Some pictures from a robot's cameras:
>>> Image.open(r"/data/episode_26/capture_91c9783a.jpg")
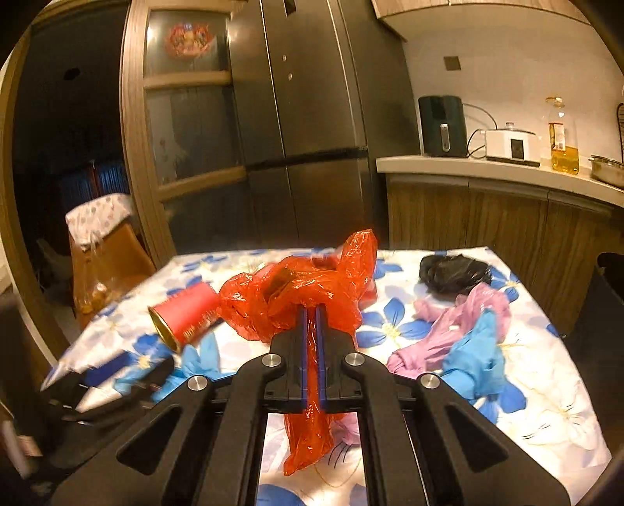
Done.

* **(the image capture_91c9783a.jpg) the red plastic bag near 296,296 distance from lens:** 12.4cm.
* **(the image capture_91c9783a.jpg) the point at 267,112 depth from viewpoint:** 93.1cm.
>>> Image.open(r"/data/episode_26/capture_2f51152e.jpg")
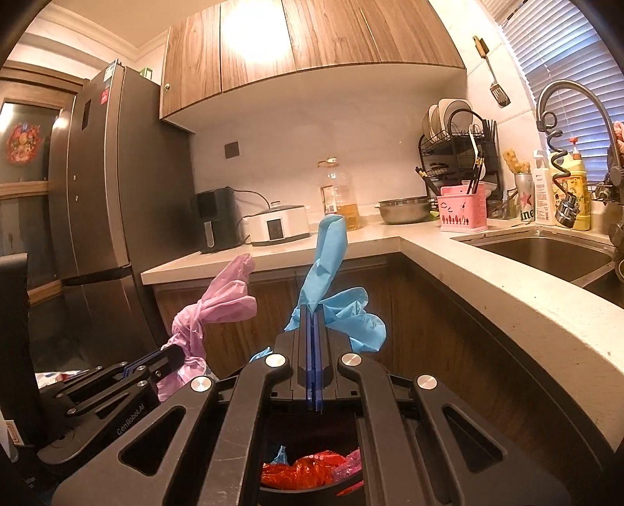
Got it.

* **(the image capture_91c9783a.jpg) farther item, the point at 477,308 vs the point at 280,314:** The point at 477,308.
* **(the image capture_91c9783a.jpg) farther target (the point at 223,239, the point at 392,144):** The point at 223,239.
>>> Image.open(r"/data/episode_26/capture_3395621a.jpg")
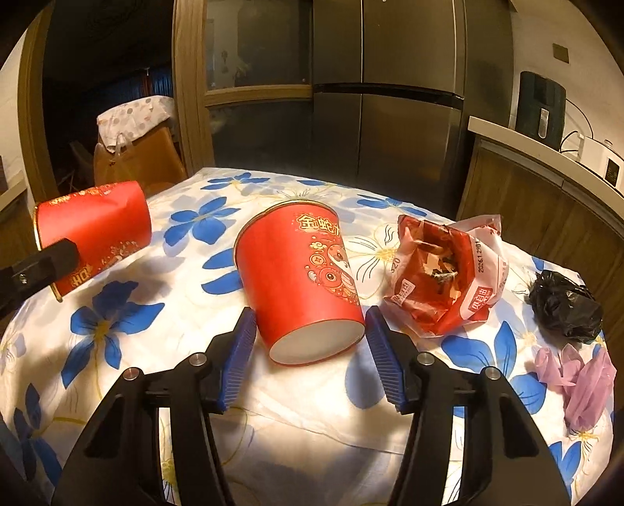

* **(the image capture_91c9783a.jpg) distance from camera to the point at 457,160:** 62.6cm.
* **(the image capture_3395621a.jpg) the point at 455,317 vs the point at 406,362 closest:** The point at 406,362.
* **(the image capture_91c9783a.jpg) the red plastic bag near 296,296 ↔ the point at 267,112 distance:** 105.9cm.
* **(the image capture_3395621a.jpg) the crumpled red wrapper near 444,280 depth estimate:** 13.1cm.
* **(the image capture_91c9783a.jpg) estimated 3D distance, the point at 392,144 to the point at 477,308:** 90.3cm.
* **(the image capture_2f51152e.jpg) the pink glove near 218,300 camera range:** 18.0cm.
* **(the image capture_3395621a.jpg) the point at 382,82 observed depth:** 61.1cm.
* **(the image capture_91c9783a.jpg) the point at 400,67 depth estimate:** 89.4cm.
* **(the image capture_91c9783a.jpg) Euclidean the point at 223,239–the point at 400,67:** 135.0cm.
